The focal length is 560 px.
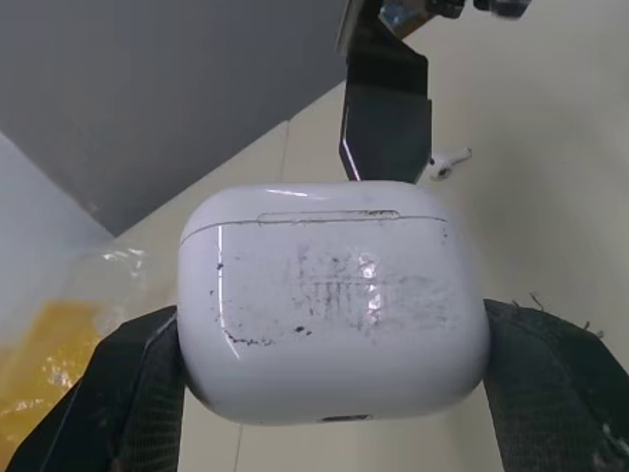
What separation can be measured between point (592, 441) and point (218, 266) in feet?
0.186

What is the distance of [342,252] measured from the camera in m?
0.093

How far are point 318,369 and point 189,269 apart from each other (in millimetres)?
27

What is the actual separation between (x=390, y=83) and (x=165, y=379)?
0.426 ft

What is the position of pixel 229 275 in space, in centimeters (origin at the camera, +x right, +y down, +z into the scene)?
(-1.4, 0.6, 8.8)

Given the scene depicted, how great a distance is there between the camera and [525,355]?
8.2cm

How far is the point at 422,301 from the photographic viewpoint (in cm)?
8.9

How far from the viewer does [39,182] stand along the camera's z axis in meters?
0.806

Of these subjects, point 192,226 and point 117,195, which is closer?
point 192,226

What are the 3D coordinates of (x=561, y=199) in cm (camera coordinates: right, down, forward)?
(12.8, -1.9, 29.9)

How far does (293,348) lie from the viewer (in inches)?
3.27

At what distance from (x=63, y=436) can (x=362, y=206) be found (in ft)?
0.195

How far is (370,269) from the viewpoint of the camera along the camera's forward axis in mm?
91

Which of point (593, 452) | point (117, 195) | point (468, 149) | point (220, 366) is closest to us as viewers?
point (593, 452)

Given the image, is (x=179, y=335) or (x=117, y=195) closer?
(x=179, y=335)

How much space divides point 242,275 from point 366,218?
0.079 ft

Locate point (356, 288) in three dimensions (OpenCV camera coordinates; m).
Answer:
(0.006, 0.008, 0.089)

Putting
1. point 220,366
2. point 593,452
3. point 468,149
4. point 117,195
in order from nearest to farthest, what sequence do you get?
point 593,452 < point 220,366 < point 468,149 < point 117,195

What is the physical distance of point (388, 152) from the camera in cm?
16.9

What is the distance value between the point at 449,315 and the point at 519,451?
22 mm

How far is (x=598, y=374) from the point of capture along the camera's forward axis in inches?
2.76

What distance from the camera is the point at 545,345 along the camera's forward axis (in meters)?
0.077

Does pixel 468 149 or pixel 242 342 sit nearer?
pixel 242 342
